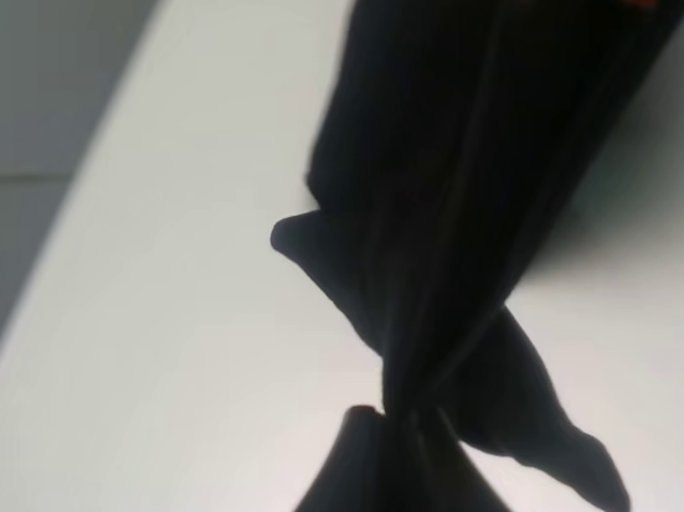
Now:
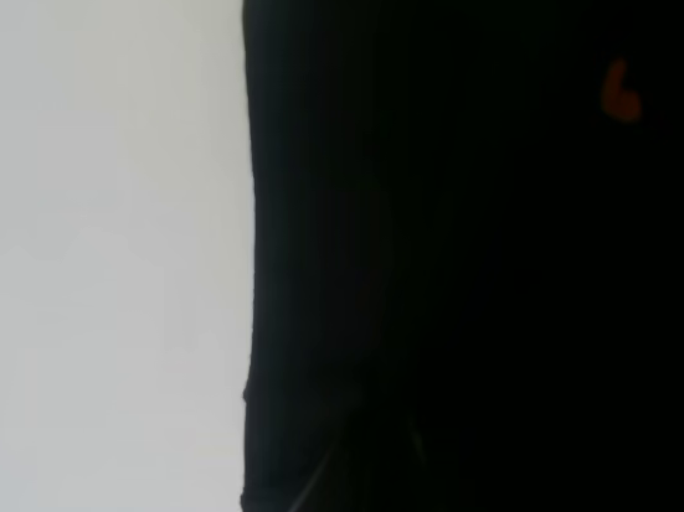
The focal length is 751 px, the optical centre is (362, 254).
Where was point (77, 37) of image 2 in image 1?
out of view
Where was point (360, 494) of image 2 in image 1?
on the gripper
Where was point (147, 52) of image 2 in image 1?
out of view
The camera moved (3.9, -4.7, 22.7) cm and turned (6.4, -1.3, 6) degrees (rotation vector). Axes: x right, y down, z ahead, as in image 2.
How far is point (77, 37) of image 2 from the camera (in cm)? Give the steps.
In image 1: out of view, so can't triangulate
Estimated depth ≈ 18.3 cm
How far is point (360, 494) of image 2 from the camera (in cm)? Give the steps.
In image 1: it moves with the camera, so can't triangulate
Estimated depth ≈ 9.4 cm
